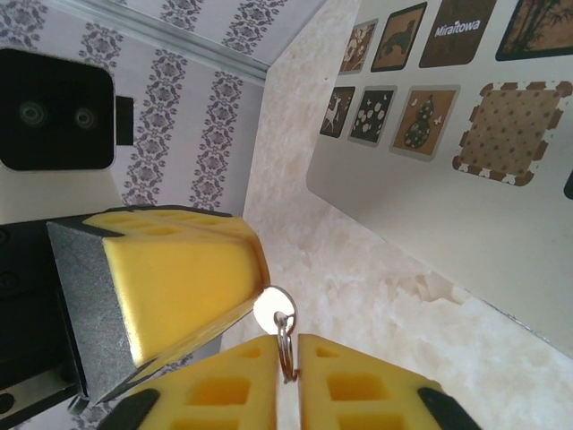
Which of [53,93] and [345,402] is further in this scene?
[53,93]

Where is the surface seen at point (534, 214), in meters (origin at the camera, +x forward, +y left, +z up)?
(0.126, -0.090, 0.002)

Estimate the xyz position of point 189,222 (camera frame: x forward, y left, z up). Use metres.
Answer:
(0.115, 0.032, -0.001)

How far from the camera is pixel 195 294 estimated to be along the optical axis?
9.1 centimetres

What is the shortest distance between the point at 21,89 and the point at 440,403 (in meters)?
0.155

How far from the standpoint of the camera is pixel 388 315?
0.301 m

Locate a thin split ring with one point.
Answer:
[284, 333]

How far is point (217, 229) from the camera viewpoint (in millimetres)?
105

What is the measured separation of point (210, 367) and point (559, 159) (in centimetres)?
13.2

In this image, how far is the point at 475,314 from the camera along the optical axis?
0.229m

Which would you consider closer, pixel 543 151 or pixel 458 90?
pixel 543 151

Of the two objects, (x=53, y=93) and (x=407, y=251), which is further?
(x=407, y=251)

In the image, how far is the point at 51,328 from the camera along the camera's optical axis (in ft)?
0.402

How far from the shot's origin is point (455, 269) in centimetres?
15.2

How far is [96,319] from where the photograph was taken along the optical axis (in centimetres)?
9.9

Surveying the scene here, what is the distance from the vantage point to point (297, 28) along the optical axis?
67.2 cm

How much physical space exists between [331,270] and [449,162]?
0.804 feet

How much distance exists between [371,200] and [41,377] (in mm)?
179
